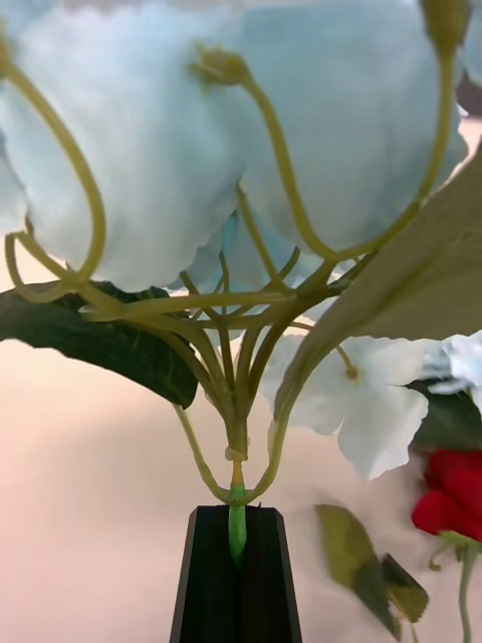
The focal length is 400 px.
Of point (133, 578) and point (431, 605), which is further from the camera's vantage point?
point (431, 605)

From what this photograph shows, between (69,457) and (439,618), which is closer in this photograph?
(69,457)

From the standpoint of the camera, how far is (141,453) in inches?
10.08

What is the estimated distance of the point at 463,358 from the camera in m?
0.25

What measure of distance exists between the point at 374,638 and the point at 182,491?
0.17m

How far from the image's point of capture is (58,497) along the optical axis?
23.9 cm

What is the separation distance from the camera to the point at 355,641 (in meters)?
0.27

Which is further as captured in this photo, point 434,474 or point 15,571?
point 434,474

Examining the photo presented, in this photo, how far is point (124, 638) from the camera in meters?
0.23

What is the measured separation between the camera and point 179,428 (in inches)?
10.44

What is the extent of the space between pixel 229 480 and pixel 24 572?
0.429ft

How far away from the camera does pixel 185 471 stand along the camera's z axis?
261mm

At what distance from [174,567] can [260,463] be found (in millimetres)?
84

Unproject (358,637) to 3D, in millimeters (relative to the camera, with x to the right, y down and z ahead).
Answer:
(83, 218, 269)

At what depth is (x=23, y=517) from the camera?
23.2cm

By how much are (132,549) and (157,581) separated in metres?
0.03

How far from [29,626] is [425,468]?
0.28 metres

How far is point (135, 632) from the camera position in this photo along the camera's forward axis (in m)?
0.23

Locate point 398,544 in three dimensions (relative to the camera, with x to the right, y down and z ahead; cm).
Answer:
(11.8, 16.5, 28.9)

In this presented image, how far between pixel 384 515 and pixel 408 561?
3.7 centimetres

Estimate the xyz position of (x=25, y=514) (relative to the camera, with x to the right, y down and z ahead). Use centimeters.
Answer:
(-12.7, 11.6, 23.3)
